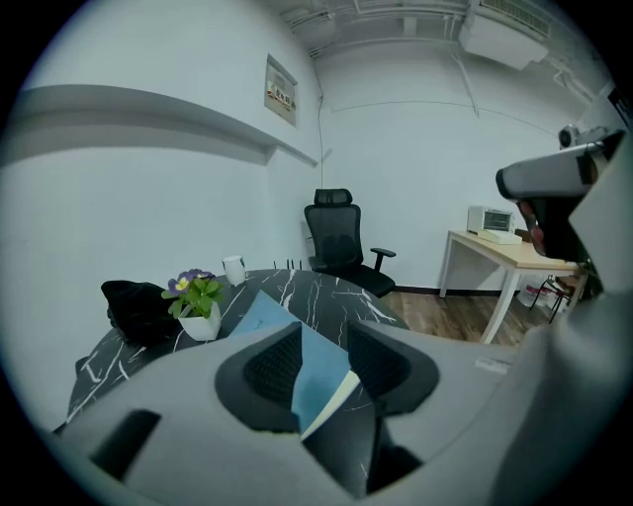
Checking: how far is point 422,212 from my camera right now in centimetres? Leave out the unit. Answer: 130.6
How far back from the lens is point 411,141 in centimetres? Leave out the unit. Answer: 113.4
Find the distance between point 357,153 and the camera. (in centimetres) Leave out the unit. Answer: 136.6
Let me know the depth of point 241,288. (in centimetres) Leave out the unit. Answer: 46.7
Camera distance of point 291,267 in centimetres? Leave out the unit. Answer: 112.1
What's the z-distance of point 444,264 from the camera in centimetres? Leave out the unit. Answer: 134.2
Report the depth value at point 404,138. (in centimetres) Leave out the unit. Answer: 115.3
